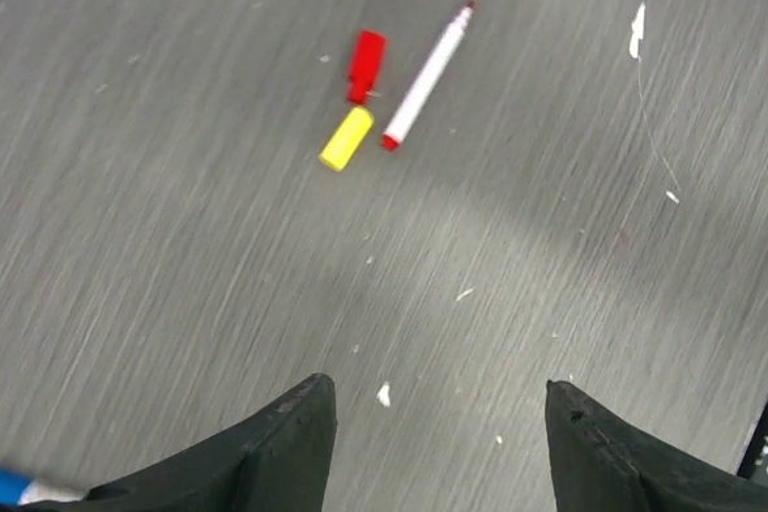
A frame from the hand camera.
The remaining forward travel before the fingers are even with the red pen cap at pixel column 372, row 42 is 19 centimetres.
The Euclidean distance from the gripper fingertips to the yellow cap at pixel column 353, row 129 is 17 centimetres.
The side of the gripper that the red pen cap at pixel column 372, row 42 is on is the left.
